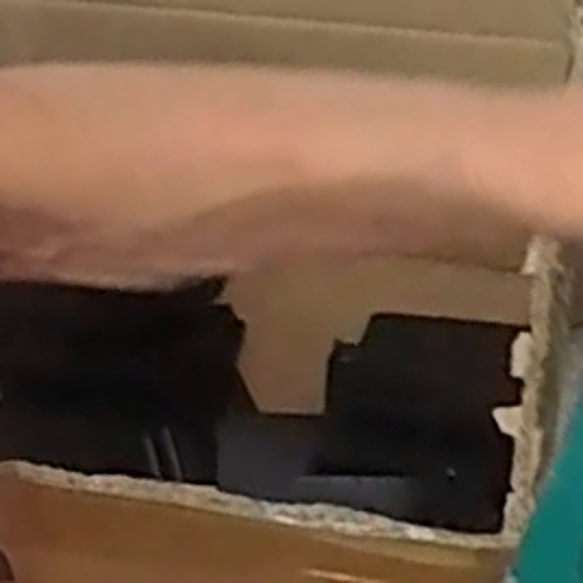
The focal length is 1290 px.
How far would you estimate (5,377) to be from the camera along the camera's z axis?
809 millimetres

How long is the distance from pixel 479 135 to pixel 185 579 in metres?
0.27

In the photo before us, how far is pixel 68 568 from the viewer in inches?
21.60

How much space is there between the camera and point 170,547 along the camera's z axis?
0.51m

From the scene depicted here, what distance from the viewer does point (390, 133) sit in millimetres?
337

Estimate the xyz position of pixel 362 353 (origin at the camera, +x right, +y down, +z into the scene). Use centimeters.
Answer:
(4.6, 4.0, 83.2)

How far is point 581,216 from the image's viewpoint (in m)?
0.32

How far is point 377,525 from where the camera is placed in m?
0.47

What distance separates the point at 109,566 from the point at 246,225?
233mm

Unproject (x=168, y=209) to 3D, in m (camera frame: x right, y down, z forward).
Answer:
(-0.034, -0.022, 0.358)

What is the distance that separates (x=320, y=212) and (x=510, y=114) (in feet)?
0.19

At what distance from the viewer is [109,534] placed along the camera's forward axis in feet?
1.70

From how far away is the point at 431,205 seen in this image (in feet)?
1.11

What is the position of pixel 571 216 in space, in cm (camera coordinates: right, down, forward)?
(6.9, -1.8, 31.8)

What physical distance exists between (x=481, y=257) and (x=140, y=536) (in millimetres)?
408

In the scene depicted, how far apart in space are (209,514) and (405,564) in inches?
3.05

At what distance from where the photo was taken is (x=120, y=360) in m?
0.80
